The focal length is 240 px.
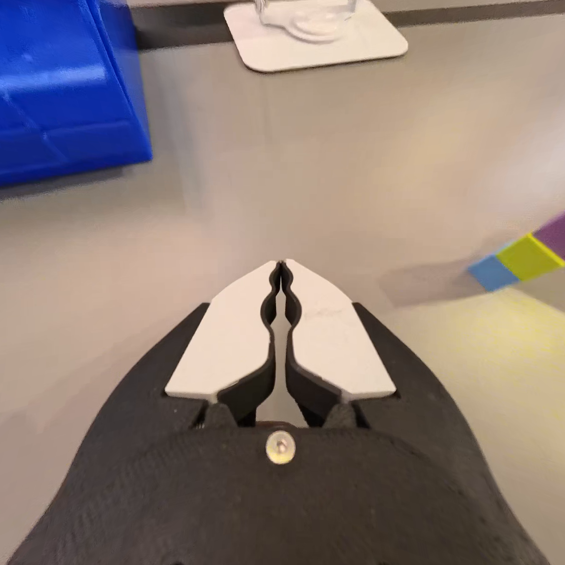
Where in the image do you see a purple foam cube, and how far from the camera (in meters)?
(553, 235), 0.137 meters

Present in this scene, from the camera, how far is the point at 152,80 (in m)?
0.274

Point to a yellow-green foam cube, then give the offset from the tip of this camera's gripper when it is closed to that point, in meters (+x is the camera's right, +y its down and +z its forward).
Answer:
(527,257), offset (0.159, -0.006, 0.011)

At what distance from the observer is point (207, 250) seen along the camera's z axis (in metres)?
0.192

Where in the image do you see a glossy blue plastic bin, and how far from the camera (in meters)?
(67,91), 0.150 meters

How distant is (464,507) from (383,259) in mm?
173

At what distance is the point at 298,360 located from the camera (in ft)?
0.234

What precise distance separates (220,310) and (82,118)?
0.611 ft

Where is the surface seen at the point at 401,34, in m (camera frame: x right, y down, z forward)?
(0.170, -0.354, 0.338)

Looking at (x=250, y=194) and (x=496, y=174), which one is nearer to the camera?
(x=250, y=194)

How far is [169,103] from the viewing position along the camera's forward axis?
0.260 metres

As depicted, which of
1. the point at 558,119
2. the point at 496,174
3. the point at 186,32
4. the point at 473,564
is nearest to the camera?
the point at 473,564

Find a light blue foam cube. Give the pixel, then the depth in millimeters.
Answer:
(492, 273), 179 millimeters

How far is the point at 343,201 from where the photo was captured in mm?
217

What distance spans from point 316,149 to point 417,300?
175 mm

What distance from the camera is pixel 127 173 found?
0.717ft

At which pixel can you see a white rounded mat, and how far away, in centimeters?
(351, 48), 31.0 centimeters

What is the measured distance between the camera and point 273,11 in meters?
0.337

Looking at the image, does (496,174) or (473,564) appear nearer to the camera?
(473,564)

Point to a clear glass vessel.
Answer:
[305, 21]

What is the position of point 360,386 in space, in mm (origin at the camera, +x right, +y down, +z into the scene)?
(21, 28, 64)

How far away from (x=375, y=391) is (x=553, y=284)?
23.6 cm

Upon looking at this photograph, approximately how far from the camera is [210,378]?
2.63 inches
